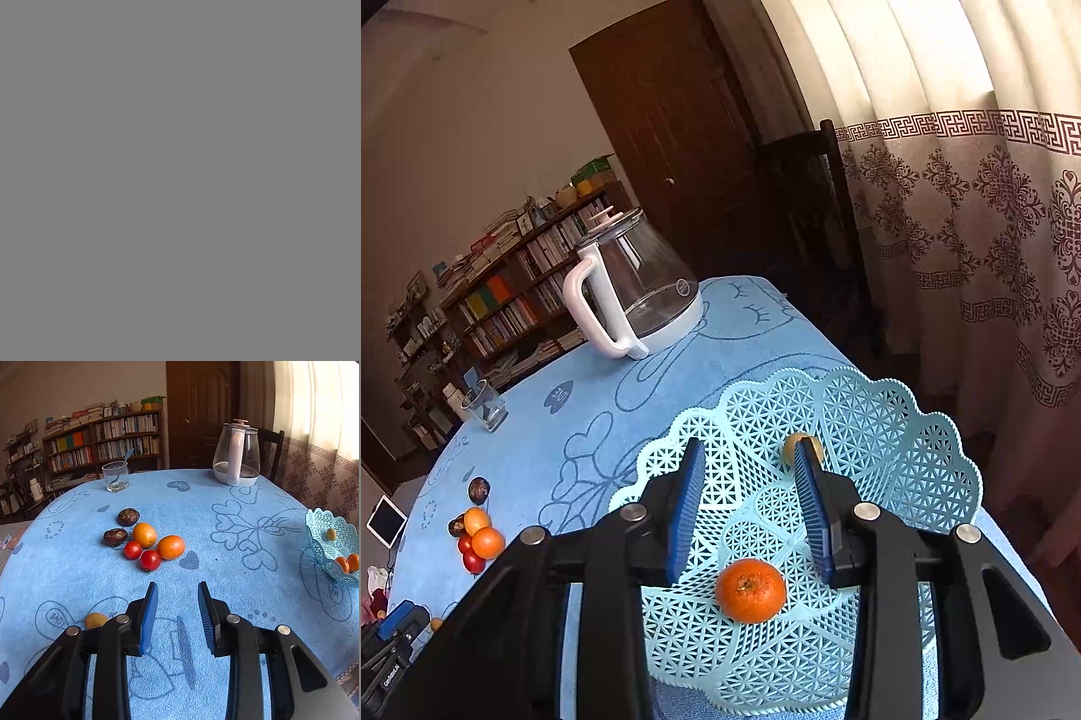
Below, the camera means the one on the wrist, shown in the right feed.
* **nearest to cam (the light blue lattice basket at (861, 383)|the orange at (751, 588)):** The orange.
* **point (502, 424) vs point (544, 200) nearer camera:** Point (502, 424).
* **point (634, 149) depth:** 1633 mm.
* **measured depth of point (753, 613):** 137 mm.
